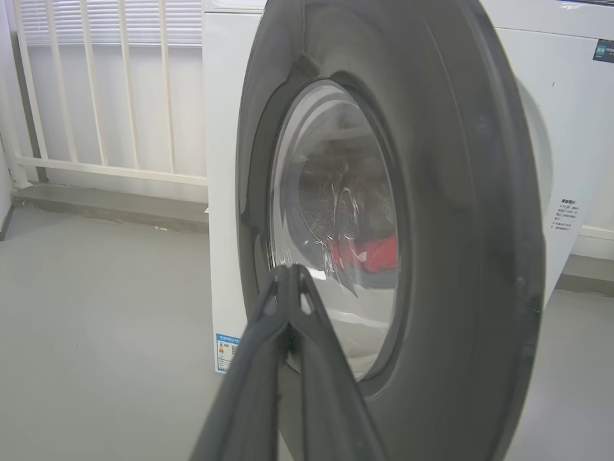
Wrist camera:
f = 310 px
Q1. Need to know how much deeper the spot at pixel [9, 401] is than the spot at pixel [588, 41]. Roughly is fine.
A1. 20 cm

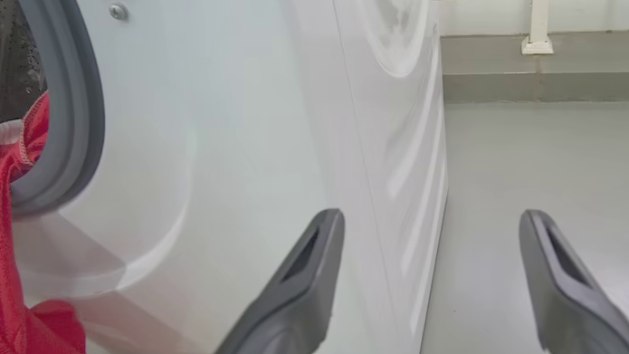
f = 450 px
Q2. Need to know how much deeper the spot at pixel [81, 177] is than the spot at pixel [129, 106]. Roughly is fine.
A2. 6 cm

